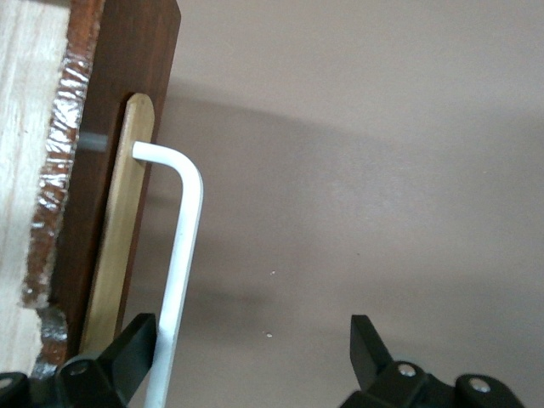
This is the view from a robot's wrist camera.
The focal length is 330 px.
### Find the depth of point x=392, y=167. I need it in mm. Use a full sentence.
The z-distance from the camera to point x=392, y=167 is 294mm.

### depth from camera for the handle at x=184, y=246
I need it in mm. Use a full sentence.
The handle at x=184, y=246 appears at a camera distance of 138mm.

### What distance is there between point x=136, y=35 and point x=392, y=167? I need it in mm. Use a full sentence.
From point x=136, y=35 to point x=392, y=167 it is 229mm.

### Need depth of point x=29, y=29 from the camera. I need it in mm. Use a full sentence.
From the viewpoint of this photo, point x=29, y=29 is 173mm away.

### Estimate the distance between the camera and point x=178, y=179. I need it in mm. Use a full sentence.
The depth at point x=178, y=179 is 289mm.

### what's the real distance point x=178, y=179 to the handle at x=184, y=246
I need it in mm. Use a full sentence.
Going straight from point x=178, y=179 to the handle at x=184, y=246 covers 163mm.

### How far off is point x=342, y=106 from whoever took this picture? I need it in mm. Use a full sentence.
Point x=342, y=106 is at a depth of 293mm.

